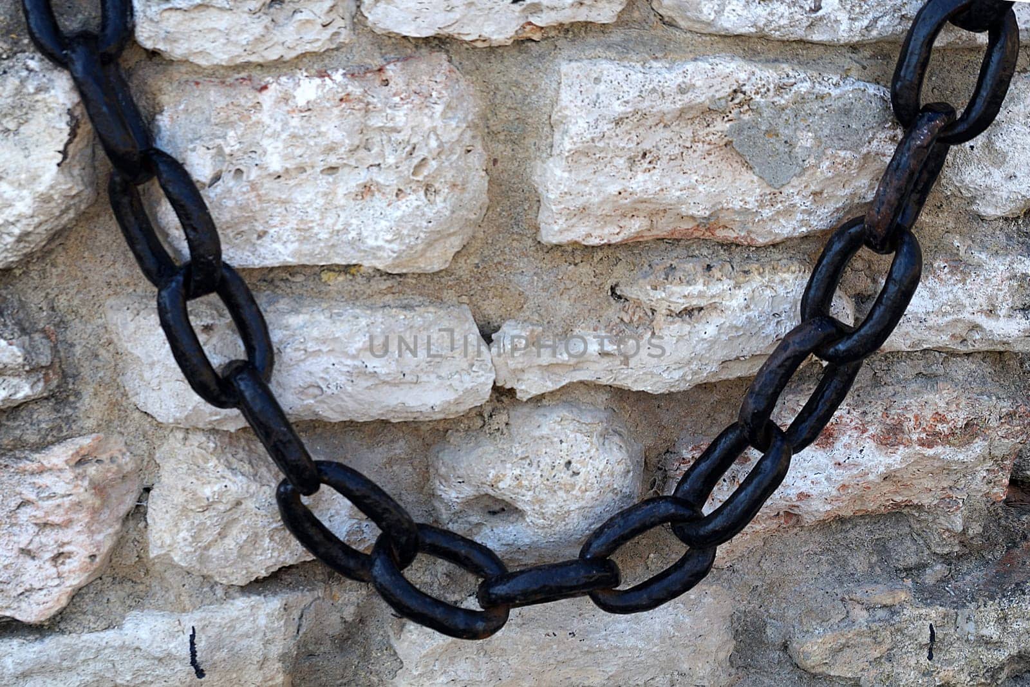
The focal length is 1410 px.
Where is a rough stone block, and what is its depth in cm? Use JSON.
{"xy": [317, 362], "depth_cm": 99.3}
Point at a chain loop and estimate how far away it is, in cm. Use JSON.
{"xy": [909, 178], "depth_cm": 95.1}
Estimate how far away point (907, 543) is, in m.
1.153
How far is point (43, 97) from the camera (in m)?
0.915
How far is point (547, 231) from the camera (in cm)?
101.0
